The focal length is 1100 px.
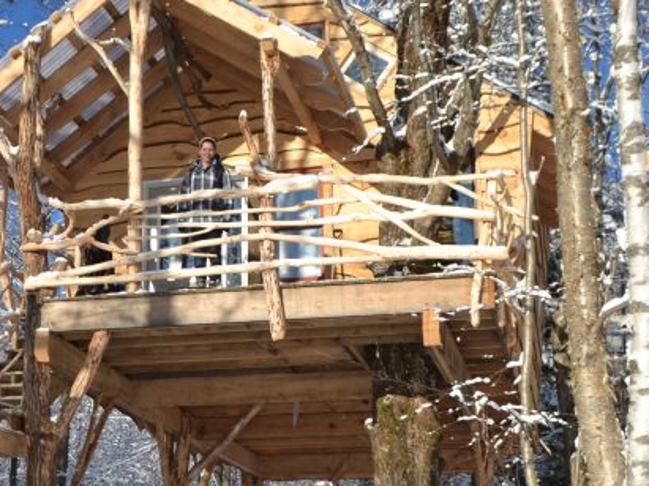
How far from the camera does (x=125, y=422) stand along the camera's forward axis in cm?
4122

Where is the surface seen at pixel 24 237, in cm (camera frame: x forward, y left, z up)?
(1162, 324, 6)

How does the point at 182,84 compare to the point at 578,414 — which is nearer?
the point at 578,414

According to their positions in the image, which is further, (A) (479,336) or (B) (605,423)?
(A) (479,336)

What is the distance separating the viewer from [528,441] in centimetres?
1100

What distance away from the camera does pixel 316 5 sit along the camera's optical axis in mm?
18451

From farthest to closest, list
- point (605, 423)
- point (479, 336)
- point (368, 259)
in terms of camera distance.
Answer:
point (479, 336) → point (368, 259) → point (605, 423)

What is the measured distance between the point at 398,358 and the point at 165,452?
5.38 m

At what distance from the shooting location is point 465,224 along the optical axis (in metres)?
17.2

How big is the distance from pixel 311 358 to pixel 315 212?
130 inches

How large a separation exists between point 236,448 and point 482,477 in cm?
430

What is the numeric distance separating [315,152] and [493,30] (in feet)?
9.76

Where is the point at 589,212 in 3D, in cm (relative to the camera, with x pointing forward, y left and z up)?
(718, -164, 19)

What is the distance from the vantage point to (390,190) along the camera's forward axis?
13.5 metres

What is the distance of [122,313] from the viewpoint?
36.9 feet

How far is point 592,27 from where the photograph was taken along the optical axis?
1400 centimetres

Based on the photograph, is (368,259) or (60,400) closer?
(368,259)

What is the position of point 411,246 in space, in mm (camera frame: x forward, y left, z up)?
(10684, -808, -43)

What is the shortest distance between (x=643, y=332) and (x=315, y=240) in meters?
4.78

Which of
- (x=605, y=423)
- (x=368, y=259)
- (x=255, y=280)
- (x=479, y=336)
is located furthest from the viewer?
(x=255, y=280)

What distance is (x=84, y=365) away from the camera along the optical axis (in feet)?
39.3

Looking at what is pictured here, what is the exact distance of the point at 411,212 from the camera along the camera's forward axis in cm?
1100

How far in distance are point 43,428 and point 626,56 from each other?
750 centimetres
